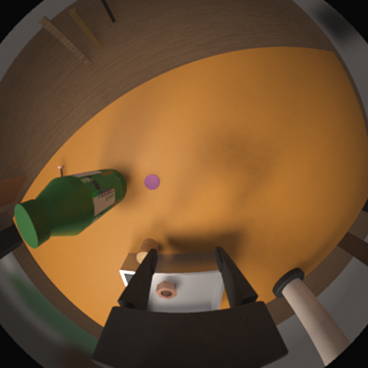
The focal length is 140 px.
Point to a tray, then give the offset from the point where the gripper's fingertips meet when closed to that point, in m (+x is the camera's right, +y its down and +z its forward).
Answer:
(187, 286), offset (0.004, 0.102, 0.056)

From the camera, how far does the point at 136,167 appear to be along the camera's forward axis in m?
0.18

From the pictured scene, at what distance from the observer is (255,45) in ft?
2.96

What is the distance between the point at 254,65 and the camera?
0.503ft

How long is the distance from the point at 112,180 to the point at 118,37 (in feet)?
6.08

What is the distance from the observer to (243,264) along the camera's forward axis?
20.9 centimetres

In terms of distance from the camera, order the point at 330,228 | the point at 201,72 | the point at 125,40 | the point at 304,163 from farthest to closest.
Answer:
1. the point at 125,40
2. the point at 330,228
3. the point at 304,163
4. the point at 201,72

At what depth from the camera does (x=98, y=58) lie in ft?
2.94

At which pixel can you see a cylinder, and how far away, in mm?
[146,248], 168 mm

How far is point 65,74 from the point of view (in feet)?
2.93

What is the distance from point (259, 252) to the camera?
20.6 centimetres

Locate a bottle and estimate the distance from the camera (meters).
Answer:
(69,205), 0.076 meters

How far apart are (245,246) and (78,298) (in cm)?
44.6

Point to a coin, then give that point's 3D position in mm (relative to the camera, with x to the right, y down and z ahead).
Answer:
(152, 182), at (-40, -2, 179)

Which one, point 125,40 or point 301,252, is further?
point 125,40

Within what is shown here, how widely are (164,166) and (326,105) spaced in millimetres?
357

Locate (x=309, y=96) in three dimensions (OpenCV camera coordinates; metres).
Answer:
(0.236, -0.166, 0.160)

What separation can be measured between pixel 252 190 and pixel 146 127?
16.6cm

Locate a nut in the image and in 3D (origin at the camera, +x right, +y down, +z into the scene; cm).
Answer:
(166,286), at (-2.9, 16.9, 19.3)

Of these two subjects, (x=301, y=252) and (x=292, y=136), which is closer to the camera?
(x=292, y=136)

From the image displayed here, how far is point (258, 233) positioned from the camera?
0.652 ft

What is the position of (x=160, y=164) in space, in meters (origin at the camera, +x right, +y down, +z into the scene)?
(-0.029, -0.025, 0.177)
